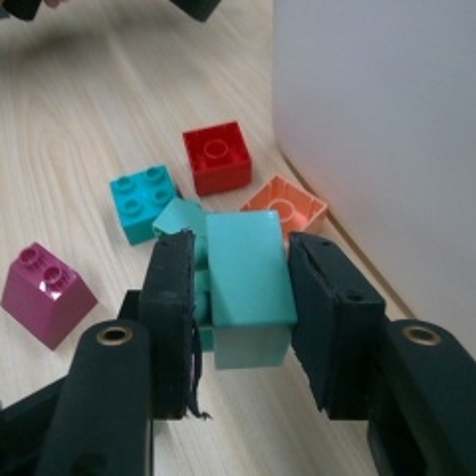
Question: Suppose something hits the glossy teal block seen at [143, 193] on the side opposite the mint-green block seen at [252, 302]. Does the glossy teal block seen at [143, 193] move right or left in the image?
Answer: Right

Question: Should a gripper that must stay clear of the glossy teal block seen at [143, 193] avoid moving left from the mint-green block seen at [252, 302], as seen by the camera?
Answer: Yes

